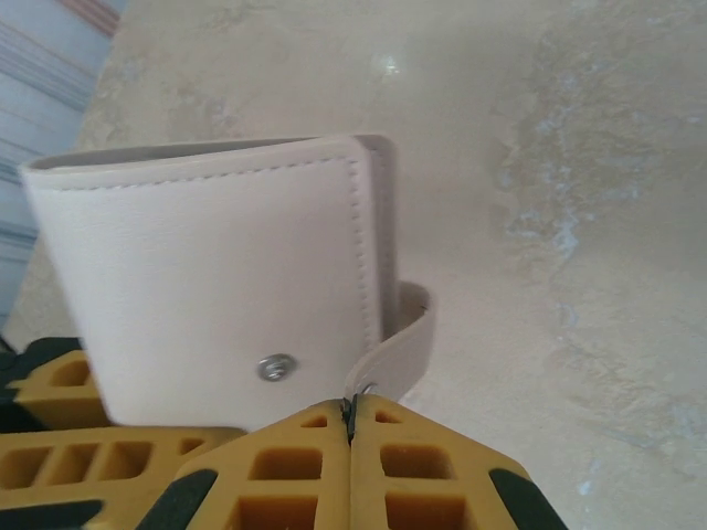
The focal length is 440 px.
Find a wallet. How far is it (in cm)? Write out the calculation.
Location: (212, 260)
Edge pixels: (67, 300), (396, 268)
Span in pixels = √((396 − 67)² + (300 − 268)²) = 331 px
Real span ≈ 7.2 cm
Distance = focal length × real span ÷ span in pixels = 440 × 7.2 ÷ 331 = 9.6 cm
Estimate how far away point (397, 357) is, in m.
0.108
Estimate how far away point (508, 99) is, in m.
0.281
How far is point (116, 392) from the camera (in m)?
0.106
